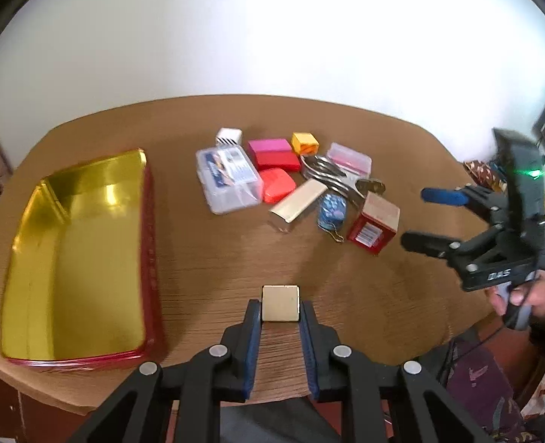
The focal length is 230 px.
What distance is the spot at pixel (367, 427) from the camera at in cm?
3.8

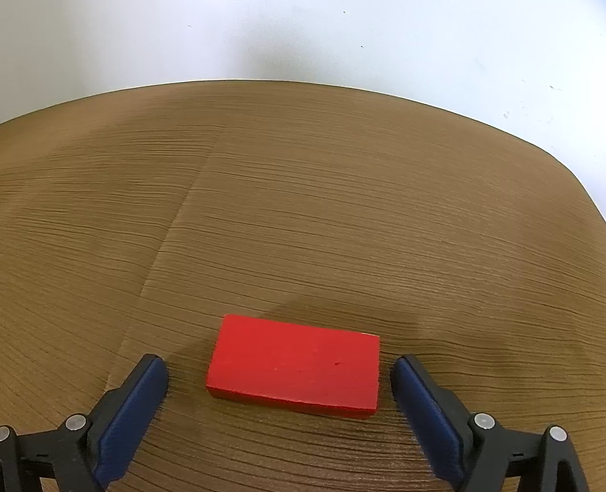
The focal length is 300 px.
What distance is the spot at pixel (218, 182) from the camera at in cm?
20.9

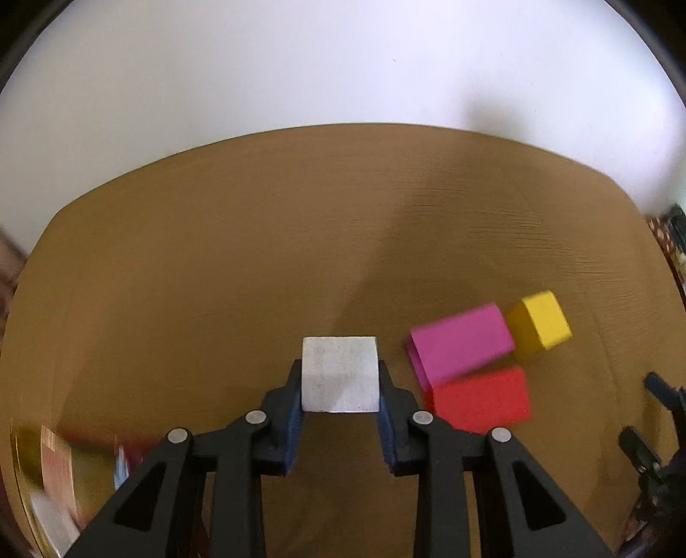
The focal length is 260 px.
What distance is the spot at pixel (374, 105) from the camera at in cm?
26.4

